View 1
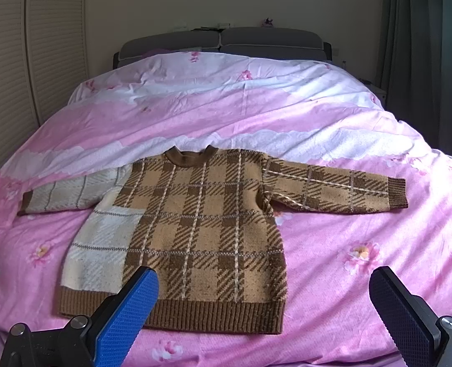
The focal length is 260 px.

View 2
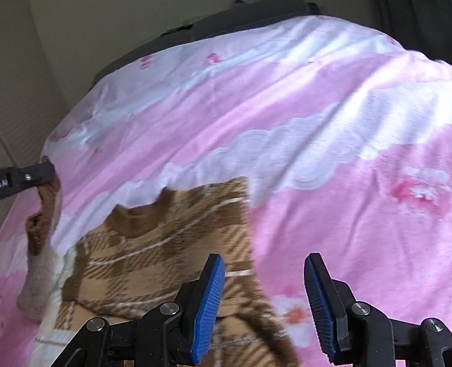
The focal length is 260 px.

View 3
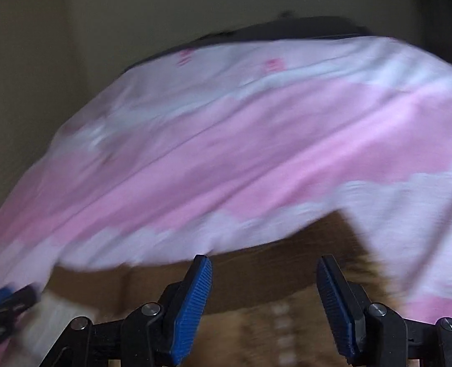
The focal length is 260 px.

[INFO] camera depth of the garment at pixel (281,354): 5.0 inches.
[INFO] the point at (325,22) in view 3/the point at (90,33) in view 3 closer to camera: The point at (325,22) in view 3.
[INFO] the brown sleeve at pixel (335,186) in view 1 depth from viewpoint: 19.8 inches.
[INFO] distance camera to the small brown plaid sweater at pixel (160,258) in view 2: 11.8 inches.
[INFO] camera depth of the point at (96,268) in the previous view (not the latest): 13.2 inches.
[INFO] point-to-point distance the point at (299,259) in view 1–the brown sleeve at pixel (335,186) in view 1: 7.8 inches.
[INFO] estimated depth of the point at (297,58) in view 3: 20.3 inches.
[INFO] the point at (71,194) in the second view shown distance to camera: 21.6 inches.
